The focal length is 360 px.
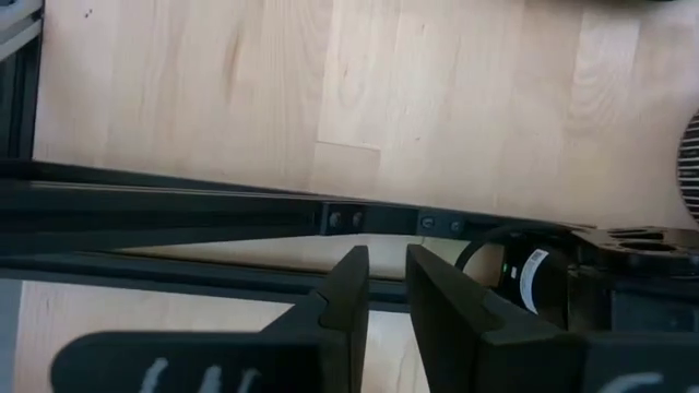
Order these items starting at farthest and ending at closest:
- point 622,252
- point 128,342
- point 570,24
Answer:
1. point 570,24
2. point 622,252
3. point 128,342

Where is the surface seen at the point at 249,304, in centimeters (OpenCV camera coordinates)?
(-7.0, 7.3, 24.2)

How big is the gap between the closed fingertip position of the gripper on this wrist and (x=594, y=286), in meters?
0.10

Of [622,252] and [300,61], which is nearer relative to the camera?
[622,252]

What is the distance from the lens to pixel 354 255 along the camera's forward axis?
95mm

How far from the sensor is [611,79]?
269mm

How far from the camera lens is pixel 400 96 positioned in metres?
0.25

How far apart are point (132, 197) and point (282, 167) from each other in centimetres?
12.7

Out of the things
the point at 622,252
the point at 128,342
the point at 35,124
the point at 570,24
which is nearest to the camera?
the point at 128,342

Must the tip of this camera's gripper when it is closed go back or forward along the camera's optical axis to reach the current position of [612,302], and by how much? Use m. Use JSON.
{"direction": "forward", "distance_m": 0.027}

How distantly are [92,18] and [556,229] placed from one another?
323 mm

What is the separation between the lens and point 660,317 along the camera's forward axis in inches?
4.95

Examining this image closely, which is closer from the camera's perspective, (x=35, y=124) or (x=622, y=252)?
(x=622, y=252)

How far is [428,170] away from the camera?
0.827 ft

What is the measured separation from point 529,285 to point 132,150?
0.27 m

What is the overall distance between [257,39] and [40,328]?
238 millimetres

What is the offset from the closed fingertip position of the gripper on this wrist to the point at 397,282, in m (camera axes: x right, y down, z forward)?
(0.021, 0.040, 0.134)

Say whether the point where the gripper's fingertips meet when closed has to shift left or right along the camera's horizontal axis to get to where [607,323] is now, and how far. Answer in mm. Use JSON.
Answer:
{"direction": "right", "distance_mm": 84}

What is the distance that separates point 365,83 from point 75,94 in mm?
188

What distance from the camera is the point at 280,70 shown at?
0.24 metres

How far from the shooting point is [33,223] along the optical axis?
0.325 feet

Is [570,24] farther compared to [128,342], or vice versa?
[570,24]

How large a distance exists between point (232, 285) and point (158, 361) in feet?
0.67

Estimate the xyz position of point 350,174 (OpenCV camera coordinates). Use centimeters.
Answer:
(-0.1, -1.7, 24.5)

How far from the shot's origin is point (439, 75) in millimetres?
252

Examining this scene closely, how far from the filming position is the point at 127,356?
35mm

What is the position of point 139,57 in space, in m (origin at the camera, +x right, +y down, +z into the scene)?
(-0.138, -0.092, 0.228)
